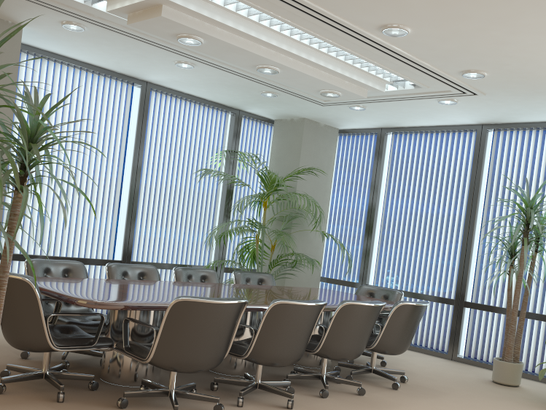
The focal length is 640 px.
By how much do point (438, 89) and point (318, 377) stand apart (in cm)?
327

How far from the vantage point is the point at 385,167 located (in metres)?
9.44

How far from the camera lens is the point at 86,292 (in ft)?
14.9

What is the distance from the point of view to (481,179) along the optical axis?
8327 millimetres

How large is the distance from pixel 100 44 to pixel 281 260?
3.50 m

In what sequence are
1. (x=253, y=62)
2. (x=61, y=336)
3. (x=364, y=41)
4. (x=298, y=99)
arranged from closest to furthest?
(x=61, y=336) → (x=364, y=41) → (x=253, y=62) → (x=298, y=99)

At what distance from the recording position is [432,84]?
6.76 meters

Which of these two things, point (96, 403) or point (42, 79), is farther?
point (42, 79)

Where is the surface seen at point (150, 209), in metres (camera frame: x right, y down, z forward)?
(-1.60, 0.05, 8.36)

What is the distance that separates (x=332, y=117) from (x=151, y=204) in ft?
9.16

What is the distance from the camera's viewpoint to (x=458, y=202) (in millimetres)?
8590

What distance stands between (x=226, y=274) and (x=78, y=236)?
101 inches

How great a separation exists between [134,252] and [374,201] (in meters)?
3.50

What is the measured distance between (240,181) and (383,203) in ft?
7.40

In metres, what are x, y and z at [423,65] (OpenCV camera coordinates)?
(1.37, -1.27, 6.05)

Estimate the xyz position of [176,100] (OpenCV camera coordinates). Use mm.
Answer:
(-1275, -1377, 8578)

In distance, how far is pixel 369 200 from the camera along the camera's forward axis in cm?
942

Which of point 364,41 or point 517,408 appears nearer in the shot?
point 364,41

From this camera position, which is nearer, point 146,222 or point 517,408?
point 517,408

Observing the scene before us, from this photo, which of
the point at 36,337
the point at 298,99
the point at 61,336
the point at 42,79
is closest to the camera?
the point at 36,337

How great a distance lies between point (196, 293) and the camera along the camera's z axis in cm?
542

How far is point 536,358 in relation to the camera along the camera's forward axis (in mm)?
7692

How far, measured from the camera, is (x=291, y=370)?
6332 mm
